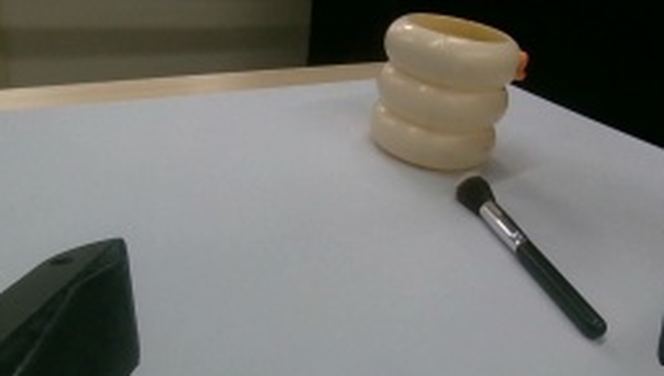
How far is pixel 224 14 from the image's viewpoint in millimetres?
1732

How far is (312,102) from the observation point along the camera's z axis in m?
0.523

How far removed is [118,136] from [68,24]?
1254 mm

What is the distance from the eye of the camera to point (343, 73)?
0.683m

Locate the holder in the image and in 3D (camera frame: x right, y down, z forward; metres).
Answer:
(442, 86), at (0.078, -0.071, 0.403)

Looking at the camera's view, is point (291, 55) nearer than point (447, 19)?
No

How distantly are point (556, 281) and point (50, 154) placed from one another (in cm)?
31.4

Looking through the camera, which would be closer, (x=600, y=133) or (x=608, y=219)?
(x=608, y=219)

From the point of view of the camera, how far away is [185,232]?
30.6 centimetres

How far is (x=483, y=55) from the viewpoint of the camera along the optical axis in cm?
39.0

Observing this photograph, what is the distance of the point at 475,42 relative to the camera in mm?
391

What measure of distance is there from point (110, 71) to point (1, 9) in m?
0.301

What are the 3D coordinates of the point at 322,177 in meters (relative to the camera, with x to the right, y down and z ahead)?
(-0.006, -0.007, 0.392)

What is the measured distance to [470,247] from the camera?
341mm

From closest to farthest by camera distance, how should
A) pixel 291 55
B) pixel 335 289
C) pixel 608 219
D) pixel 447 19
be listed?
pixel 335 289 → pixel 608 219 → pixel 447 19 → pixel 291 55

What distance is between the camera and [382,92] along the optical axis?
1.420ft

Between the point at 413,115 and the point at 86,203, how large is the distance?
230 millimetres

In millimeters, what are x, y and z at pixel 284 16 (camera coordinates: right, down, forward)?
(-155, -556, 1875)
